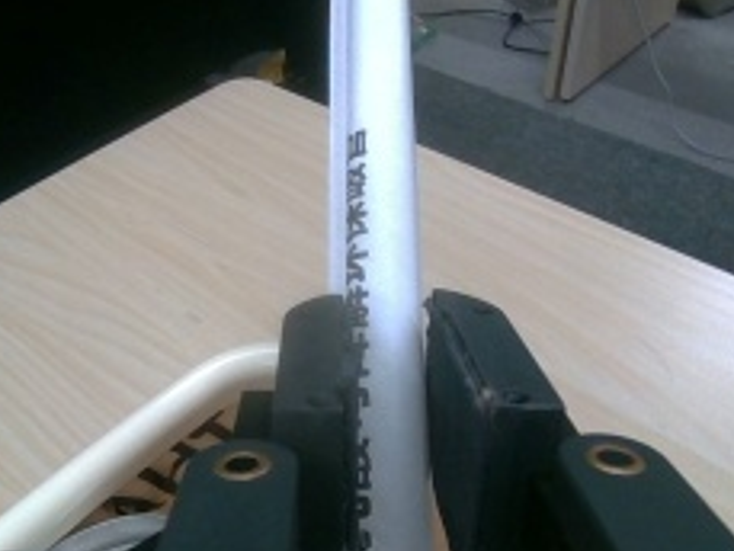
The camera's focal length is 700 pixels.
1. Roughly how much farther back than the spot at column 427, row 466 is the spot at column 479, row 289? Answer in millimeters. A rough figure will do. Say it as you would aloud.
two hundred ninety millimetres
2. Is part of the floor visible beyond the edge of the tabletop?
Yes, some grey floor can be seen at the upper right.
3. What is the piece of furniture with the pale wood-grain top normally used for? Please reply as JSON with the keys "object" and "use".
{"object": "table", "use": "working at or putting things on"}
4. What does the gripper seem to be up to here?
picking up a wrapped straw
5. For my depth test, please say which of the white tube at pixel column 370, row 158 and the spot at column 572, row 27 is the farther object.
the spot at column 572, row 27
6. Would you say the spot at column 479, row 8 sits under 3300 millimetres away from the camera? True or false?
true
